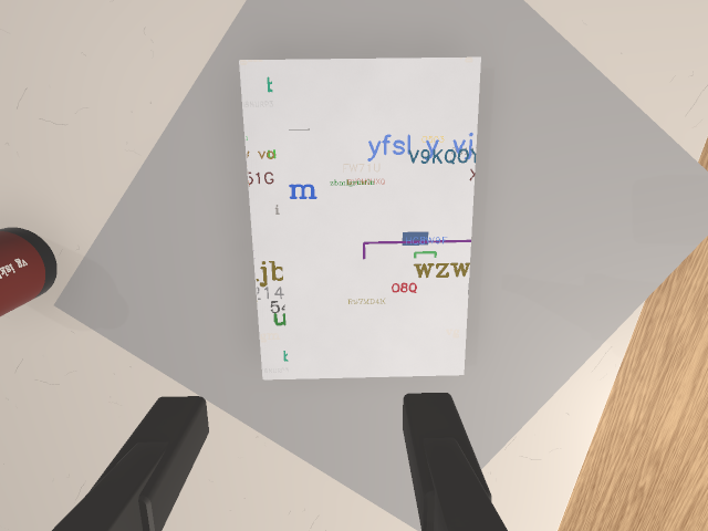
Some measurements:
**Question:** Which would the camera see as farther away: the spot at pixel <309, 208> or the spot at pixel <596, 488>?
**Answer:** Ranking the spot at pixel <309, 208> and the spot at pixel <596, 488> by depth, the farther comes out as the spot at pixel <596, 488>.

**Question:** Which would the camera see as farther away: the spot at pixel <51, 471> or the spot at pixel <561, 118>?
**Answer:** Ranking the spot at pixel <51, 471> and the spot at pixel <561, 118> by depth, the farther comes out as the spot at pixel <51, 471>.

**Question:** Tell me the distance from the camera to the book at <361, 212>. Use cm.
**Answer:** The estimated depth of the book at <361, 212> from the camera is 32.6 cm.

